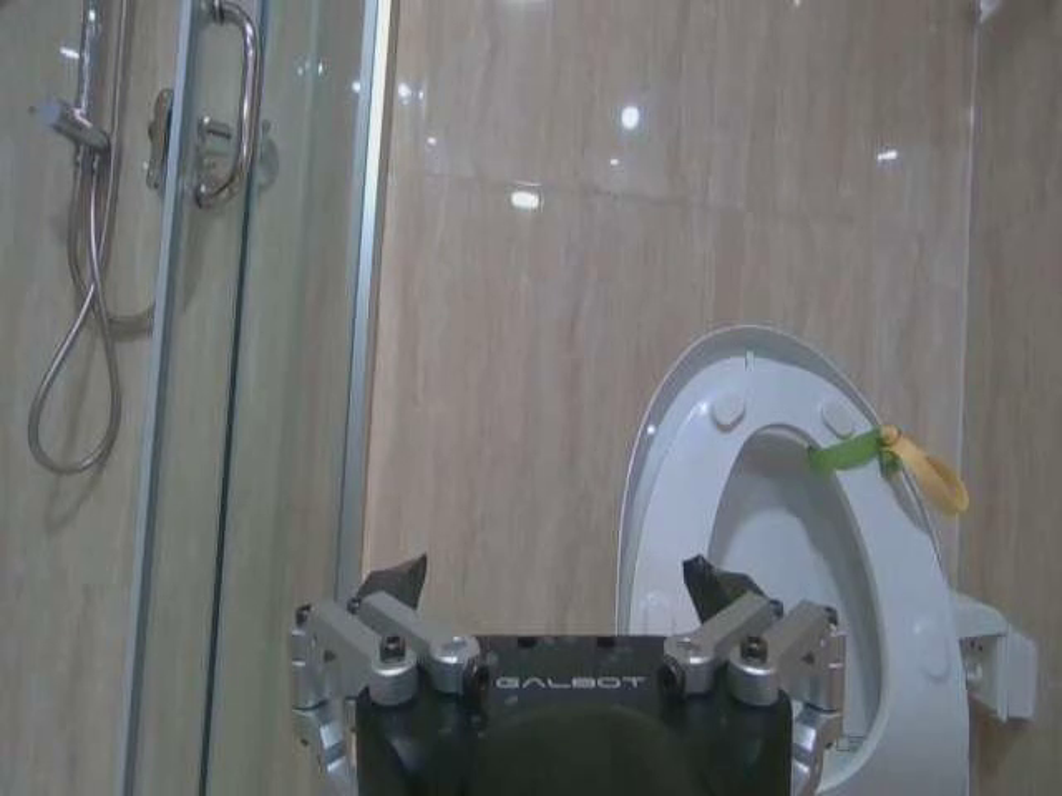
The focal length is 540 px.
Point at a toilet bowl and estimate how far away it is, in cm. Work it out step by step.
Position in the image: (724, 488)
Edge pixels: (619, 561), (938, 561)
Size in the image = 938 − 619 = 319 px
Actual size ≈ 35.9 cm
Depth = focal length × actual size / size in the image = 540 × 35.9 / 319 = 60.8 cm
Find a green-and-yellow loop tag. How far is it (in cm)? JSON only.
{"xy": [883, 443], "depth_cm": 60.7}
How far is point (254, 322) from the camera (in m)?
0.619
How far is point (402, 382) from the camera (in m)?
0.955
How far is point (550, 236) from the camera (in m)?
0.960
